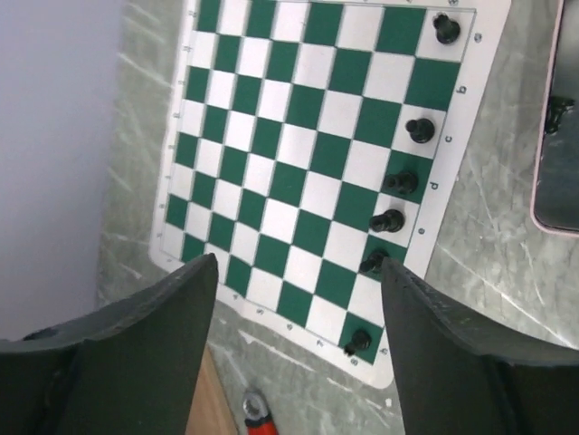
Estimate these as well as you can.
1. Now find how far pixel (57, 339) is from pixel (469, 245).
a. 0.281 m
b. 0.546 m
a.
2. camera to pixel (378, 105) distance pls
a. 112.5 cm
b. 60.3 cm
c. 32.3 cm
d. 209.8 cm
c.
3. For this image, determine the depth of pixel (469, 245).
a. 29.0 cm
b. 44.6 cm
a.
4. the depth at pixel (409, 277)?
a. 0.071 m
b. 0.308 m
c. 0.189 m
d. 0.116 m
d.
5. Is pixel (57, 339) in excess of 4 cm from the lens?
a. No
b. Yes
b.
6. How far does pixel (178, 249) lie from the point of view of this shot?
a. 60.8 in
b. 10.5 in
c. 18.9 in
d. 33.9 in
c.
